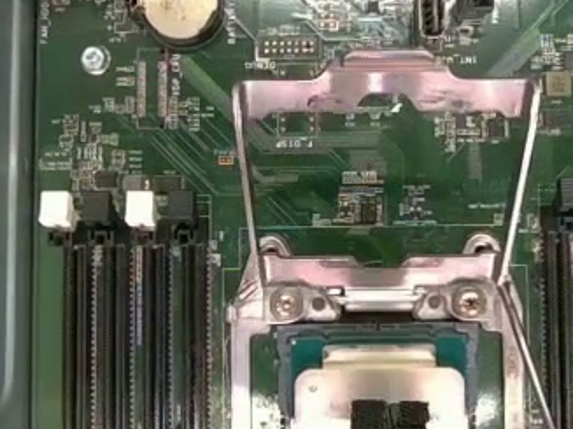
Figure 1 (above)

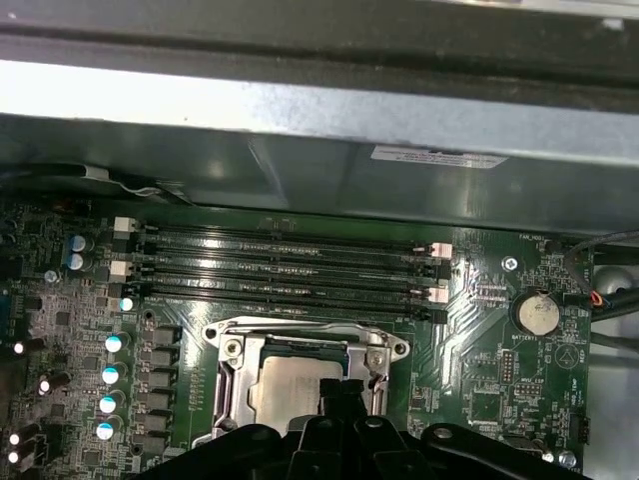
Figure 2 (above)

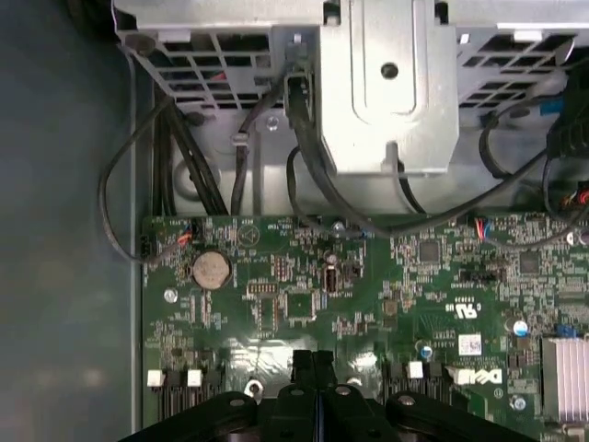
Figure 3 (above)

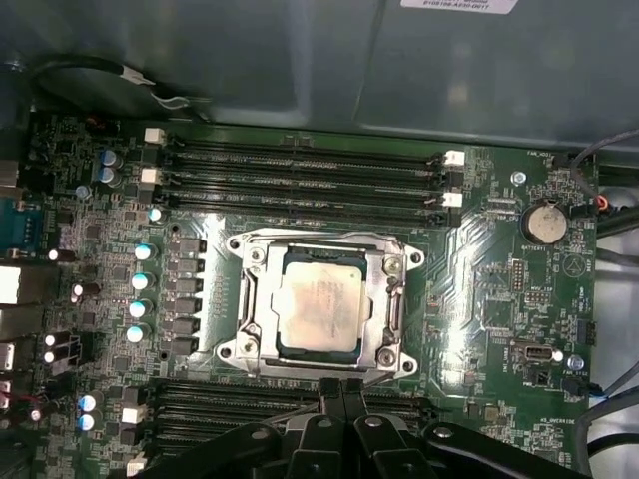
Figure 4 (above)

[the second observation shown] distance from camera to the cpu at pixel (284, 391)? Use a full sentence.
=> The cpu at pixel (284, 391) is at a depth of 18.8 cm.
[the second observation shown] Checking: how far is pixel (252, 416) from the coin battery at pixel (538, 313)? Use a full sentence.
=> Measured point to point, pixel (252, 416) and the coin battery at pixel (538, 313) are 14.7 cm apart.
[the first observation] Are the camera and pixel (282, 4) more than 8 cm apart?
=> yes
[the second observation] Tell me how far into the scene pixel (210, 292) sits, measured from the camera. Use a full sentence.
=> The distance from the camera to pixel (210, 292) comes out to 19.6 cm.
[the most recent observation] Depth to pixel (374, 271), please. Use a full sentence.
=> Along the camera's viewing axis, pixel (374, 271) is 19.9 cm out.
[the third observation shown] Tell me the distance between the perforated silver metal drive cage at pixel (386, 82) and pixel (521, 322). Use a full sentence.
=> Pixel (521, 322) lies at a distance from the perforated silver metal drive cage at pixel (386, 82) of about 15.5 cm.
